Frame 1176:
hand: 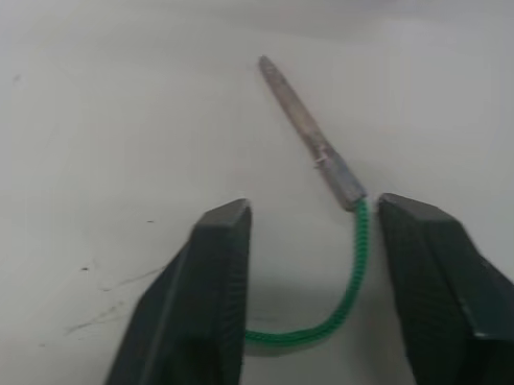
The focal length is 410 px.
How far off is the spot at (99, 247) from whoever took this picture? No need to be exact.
10 centimetres
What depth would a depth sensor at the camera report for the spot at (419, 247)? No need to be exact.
7 centimetres
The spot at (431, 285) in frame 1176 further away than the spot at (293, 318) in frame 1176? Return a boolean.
false
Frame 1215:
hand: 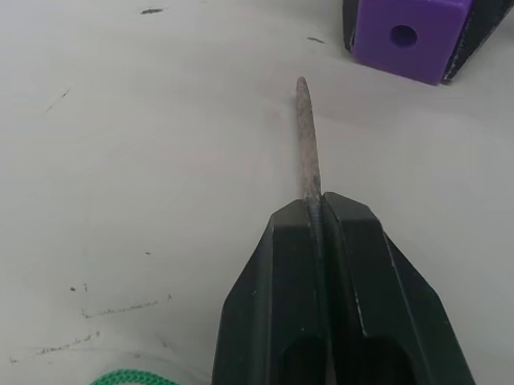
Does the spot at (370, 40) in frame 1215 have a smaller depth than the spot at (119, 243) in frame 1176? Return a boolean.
false
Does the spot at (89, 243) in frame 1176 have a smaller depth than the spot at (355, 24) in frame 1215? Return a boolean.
true
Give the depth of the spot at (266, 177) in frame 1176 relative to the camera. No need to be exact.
11 centimetres
